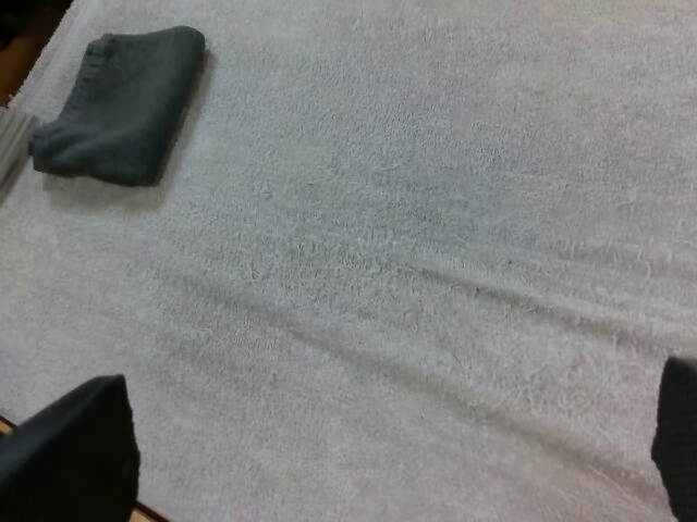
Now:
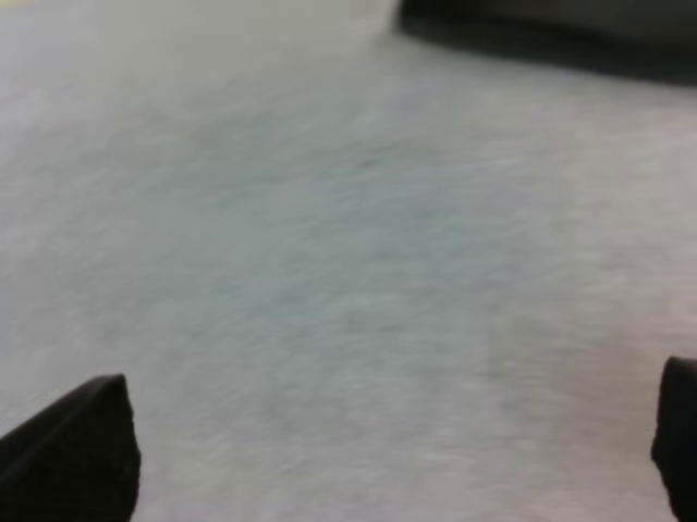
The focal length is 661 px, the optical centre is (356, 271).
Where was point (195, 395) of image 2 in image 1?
[531, 142]
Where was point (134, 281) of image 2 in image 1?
[481, 48]
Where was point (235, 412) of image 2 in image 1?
[569, 159]
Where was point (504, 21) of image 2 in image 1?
out of view
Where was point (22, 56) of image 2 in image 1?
out of view
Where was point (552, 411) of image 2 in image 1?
out of view
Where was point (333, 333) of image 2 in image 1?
[678, 106]
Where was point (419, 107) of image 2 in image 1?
out of view
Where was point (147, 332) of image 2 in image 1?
[490, 89]
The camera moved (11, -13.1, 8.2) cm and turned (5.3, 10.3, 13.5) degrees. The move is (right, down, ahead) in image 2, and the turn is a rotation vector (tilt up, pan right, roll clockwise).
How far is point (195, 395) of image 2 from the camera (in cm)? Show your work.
Match in image 1: (531, 142)
Lens distortion: small
With the camera's turn undone = (531, 142) rotated by (-5.3, -10.3, -13.5) degrees = (382, 185)
Parallax in y = 185 − 395 = -210 px
Pixels from centre = 185 − 271 = -86 px
Depth = (focal length × move down − pixels from centre × move ahead) / parallax = (661 × (-13.1) − (-86) × 8.2) / (-210) = (-8659.1 − (-705.2)) / (-210) = -7953.9 / (-210) = 37.9 cm
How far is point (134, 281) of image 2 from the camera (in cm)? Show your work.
Match in image 1: (481, 48)
Lens distortion: small
With the camera's turn undone = (481, 48) rotated by (-5.3, -10.3, -13.5) degrees = (314, 108)
Parallax in x = 314 − 134 = 180 px
Pixels from centre = 314 − 356 = -42 px
Depth = (focal length × move right − pixels from centre × move ahead) / parallax = (661 × 11 − (-42) × 8.2) / 180 = (7271 − (-344.4)) / 180 = 7615.4 / 180 = 42.3 cm
